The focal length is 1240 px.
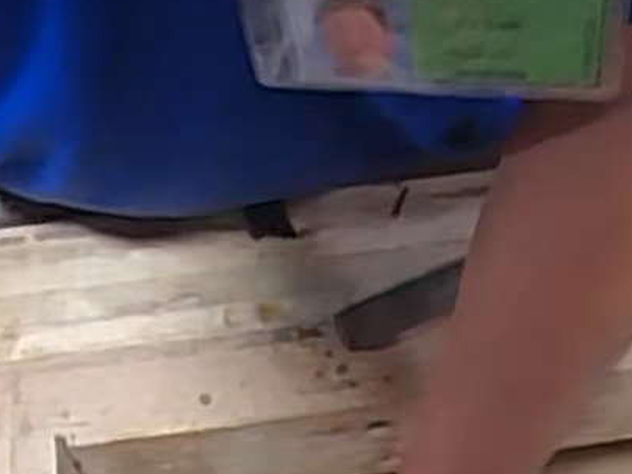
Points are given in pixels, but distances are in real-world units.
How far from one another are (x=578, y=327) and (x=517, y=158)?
6.9 cm

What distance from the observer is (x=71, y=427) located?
1.924 feet

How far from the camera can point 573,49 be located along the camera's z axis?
0.322 m

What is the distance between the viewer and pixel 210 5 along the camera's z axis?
366mm

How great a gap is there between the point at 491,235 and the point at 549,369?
5.7cm

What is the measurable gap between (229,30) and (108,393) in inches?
10.34

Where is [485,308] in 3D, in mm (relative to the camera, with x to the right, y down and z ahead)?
(66, 28, 477)

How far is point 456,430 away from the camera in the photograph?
1.586 feet

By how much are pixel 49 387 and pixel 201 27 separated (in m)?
0.272

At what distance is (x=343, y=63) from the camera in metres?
0.343

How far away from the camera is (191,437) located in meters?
0.593

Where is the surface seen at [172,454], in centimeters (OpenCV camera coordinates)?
(-6.9, 10.5, 60.5)

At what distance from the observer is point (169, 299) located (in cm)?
62.4

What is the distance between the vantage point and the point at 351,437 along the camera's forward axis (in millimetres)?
614

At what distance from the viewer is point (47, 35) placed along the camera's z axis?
38.1cm

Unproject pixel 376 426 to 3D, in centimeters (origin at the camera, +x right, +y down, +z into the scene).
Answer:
(3.0, 9.3, 60.7)
